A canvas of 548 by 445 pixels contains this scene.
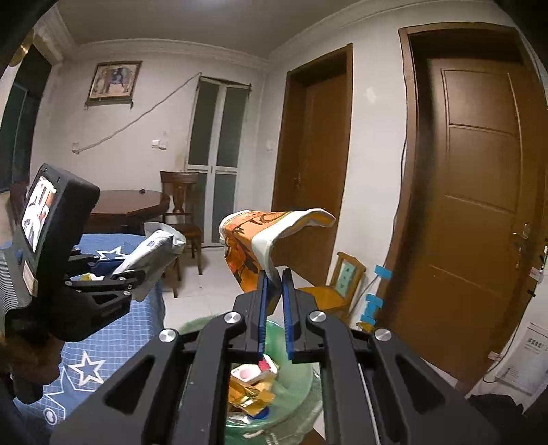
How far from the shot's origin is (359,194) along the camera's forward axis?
47.12 inches

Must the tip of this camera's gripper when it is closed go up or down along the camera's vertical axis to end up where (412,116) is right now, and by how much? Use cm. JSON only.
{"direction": "up", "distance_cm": 61.8}

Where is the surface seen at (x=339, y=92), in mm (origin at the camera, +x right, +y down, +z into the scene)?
(543, -1153, 1484)

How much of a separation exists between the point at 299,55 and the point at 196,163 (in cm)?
163.1

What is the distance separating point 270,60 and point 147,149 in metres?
1.865

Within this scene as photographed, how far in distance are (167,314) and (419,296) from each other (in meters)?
1.613

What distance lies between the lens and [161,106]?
1736mm

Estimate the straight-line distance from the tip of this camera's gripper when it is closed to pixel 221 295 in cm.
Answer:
157.9

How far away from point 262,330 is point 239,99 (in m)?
2.681

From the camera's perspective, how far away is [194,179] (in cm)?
196.0

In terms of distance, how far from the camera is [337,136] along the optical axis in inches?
61.21

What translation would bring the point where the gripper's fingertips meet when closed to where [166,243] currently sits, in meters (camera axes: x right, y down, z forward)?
(-0.126, -0.017, 0.088)

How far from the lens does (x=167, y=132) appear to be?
187.2 centimetres

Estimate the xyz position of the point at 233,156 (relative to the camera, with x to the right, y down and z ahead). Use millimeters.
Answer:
(-507, -829, 2360)

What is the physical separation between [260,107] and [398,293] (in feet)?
7.928

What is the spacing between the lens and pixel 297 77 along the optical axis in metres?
1.735

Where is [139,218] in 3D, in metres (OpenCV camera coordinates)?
(-0.792, -0.046, 1.039)

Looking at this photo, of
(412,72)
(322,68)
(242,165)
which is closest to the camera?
(412,72)

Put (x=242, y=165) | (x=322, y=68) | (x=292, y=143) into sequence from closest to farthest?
(x=322, y=68)
(x=292, y=143)
(x=242, y=165)

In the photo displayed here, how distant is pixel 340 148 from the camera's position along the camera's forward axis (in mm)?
1541

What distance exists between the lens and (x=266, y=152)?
2164mm

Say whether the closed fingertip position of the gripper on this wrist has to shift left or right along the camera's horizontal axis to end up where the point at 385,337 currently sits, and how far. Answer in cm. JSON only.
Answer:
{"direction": "right", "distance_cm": 3.9}

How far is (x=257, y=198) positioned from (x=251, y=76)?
1.574m

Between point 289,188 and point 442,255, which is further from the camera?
point 289,188

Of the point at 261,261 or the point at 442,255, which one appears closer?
the point at 261,261

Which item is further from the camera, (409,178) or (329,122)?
(329,122)

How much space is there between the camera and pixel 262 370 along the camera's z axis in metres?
0.305
